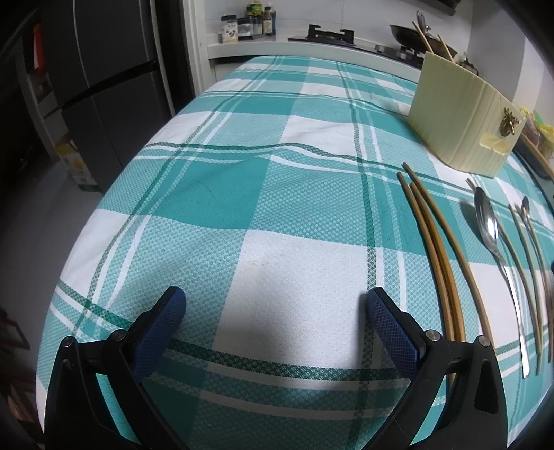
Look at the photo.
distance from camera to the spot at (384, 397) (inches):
3
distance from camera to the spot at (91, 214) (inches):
6
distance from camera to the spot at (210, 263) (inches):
5
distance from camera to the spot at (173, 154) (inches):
7
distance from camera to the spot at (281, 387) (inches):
3
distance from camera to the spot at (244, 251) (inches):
5
